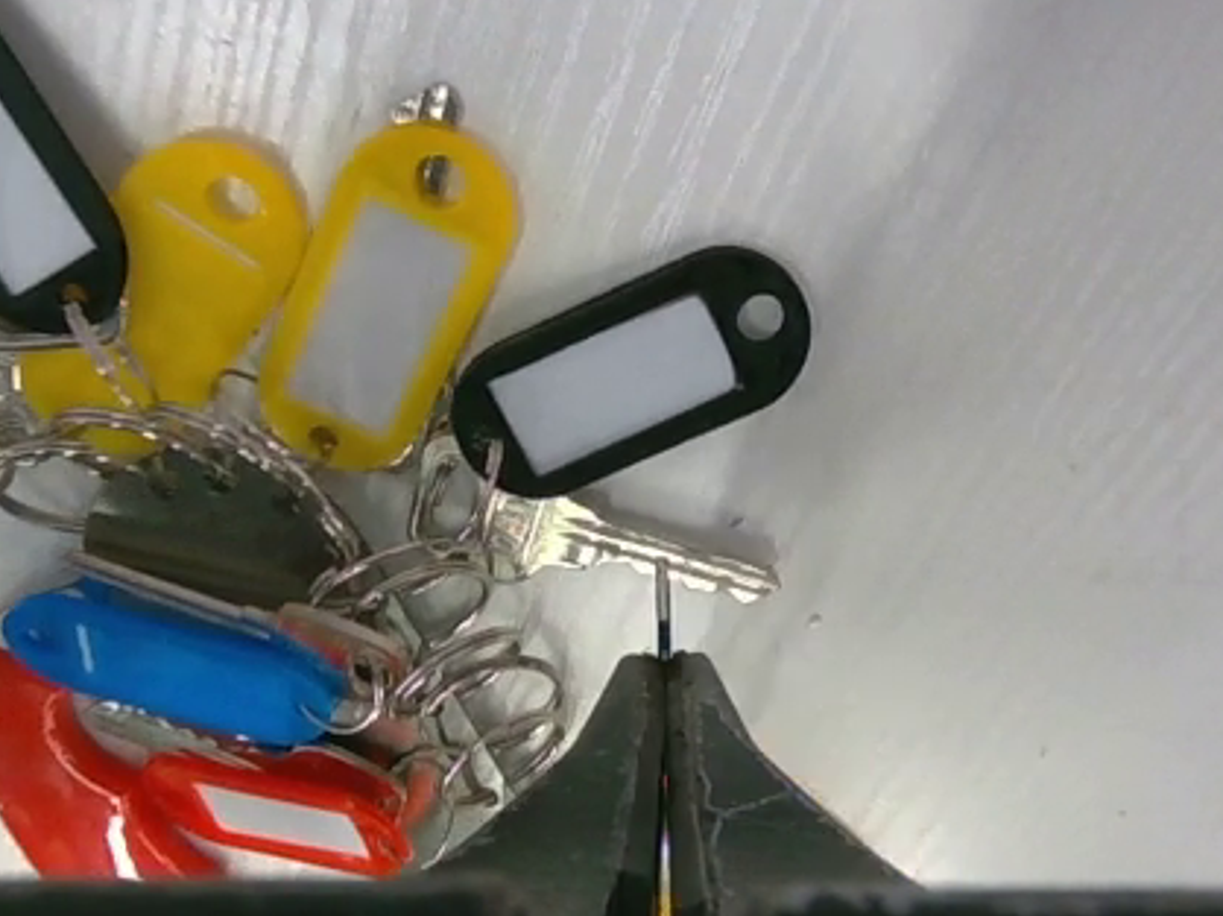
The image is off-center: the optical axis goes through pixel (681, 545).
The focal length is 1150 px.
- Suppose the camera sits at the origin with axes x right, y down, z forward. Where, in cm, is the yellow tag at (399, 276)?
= (-3.6, -3.4, 14.5)
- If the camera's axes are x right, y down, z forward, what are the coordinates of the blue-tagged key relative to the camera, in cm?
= (-6.5, 1.9, 16.3)
